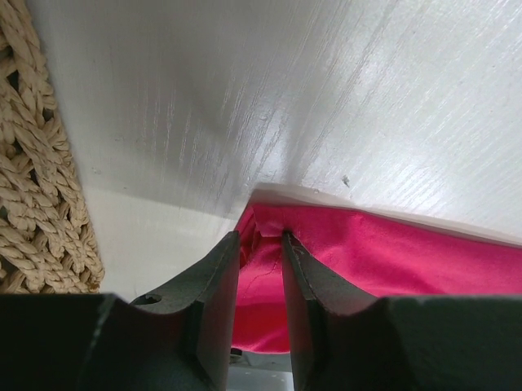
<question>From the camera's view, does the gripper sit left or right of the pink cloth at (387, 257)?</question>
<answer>left</answer>
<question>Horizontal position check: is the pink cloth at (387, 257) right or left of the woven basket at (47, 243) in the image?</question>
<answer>right</answer>
